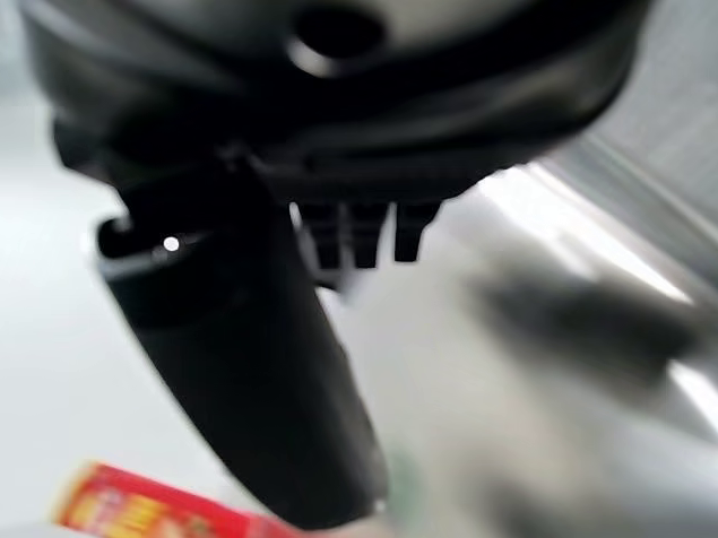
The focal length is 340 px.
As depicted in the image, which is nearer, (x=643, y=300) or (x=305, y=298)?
(x=305, y=298)

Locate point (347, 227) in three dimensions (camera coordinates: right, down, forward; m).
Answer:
(-0.004, -0.015, 0.121)

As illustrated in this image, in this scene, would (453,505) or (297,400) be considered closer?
(297,400)

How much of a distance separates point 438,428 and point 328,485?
7.87 inches

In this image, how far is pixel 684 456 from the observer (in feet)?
0.678

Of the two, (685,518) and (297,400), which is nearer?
(297,400)

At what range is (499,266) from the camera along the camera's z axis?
11.90 inches

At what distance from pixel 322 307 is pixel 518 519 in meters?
0.231

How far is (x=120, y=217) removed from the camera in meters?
0.062

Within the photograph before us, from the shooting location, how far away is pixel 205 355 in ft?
0.200

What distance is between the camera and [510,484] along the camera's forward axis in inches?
8.91

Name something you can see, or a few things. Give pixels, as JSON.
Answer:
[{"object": "red can", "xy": [145, 512]}]

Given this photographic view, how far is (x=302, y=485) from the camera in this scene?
0.082 m

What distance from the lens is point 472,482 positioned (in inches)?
9.23

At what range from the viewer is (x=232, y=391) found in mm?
66

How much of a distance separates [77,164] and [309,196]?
0.128ft

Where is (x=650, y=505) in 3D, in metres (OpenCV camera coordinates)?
(0.175, 0.142, 0.199)

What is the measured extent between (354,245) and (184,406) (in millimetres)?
85
